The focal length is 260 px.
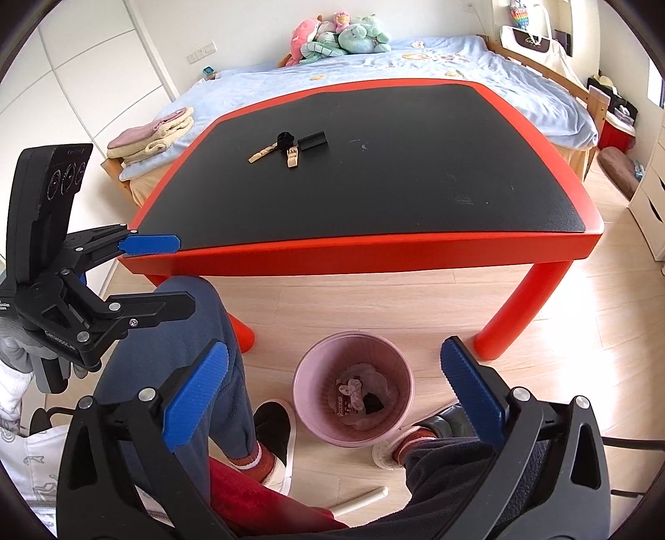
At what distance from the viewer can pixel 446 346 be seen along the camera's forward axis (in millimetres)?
101

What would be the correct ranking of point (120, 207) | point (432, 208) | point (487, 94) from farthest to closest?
1. point (120, 207)
2. point (487, 94)
3. point (432, 208)

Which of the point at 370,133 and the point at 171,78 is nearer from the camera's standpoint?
the point at 370,133

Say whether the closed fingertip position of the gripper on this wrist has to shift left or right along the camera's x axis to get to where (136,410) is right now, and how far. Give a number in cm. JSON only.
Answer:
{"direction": "left", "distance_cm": 6.3}

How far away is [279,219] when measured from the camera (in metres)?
0.26

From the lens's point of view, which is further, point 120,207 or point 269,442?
point 120,207

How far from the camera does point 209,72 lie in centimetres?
129.4

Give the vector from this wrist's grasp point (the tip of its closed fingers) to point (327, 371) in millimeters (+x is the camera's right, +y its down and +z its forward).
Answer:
(-11, 183, 389)

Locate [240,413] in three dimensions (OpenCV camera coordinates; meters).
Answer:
(-0.139, 0.218, 0.323)

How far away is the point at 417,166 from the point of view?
264 mm

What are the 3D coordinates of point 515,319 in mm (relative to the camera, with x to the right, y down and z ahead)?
(332, 91, 371)

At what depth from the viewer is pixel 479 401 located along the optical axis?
0.229 ft

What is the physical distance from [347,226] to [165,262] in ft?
0.82

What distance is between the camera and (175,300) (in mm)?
122

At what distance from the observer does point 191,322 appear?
0.28 m

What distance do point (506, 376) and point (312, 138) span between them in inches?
26.31

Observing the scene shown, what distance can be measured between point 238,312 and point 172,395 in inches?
29.95

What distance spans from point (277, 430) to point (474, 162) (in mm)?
629

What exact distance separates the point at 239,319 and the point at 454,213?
0.71 m

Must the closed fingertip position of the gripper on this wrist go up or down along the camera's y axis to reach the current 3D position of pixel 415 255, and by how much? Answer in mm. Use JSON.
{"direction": "up", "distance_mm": 49}

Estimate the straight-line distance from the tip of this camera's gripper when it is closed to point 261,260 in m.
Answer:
0.15

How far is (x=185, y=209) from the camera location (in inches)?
12.90

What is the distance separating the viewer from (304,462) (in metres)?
0.49

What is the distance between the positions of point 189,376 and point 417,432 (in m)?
0.49

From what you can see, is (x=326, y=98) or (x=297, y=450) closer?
(x=326, y=98)

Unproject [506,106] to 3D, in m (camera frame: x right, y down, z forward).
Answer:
(0.335, -0.314, 0.331)

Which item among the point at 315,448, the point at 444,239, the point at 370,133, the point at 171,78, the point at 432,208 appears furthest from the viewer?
the point at 171,78
